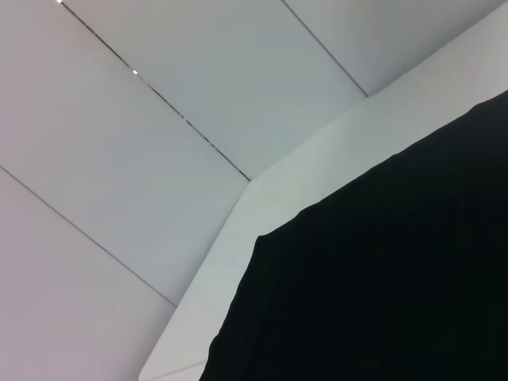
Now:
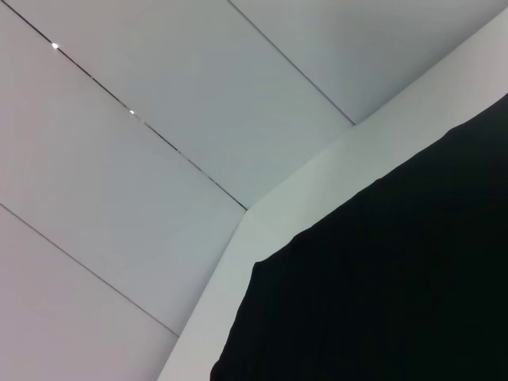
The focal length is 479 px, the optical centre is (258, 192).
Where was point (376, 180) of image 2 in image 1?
[392, 156]
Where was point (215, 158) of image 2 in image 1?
[219, 125]
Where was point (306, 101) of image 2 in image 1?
[318, 69]
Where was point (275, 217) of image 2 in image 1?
[280, 189]
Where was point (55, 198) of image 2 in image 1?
[52, 159]
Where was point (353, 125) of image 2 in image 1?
[366, 96]
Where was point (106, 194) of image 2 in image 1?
[105, 158]
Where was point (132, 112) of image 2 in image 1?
[134, 72]
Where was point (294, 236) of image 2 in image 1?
[301, 211]
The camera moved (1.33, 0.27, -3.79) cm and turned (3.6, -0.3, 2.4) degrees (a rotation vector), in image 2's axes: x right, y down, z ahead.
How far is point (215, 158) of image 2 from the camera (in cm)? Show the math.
In image 1: (219, 125)
Lens distortion: small
Without the rotation = (219, 125) rotated by (-3.6, 0.3, -2.4) degrees = (220, 157)
Shift in x = 220 - 215 = 5 px, too small to triangulate
Estimated depth: about 119.1 cm
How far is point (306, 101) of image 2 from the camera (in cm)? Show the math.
In image 1: (318, 69)
Lens distortion: small
Without the rotation = (318, 69) rotated by (-3.6, 0.3, -2.4) degrees = (315, 98)
Shift in x = 315 - 306 = 9 px, too small to triangulate
Estimated depth: about 103.0 cm
